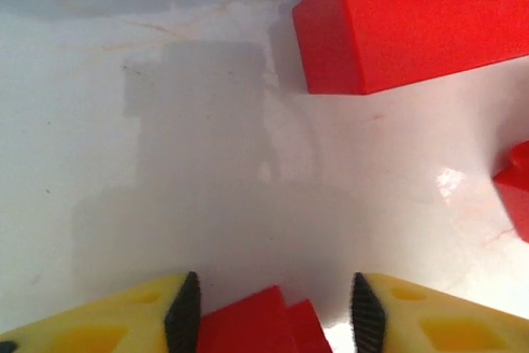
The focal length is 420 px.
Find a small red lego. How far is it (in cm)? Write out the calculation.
Location: (263, 342)
Edges: (199, 341), (327, 341)
Apparent size = 327 - 199 = 128 px
Actual size ~ 2.5 cm
Depth = focal length * actual size / apparent size = 420 * 2.5 / 128 = 8.2 cm
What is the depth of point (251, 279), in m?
0.096
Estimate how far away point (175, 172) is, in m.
0.091
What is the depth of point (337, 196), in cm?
9.8
